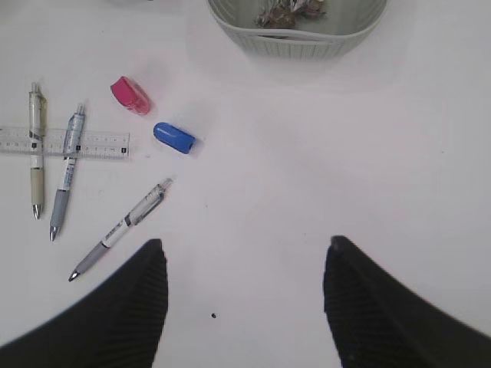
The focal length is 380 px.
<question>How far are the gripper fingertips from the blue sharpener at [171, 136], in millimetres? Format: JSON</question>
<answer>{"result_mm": 262}</answer>
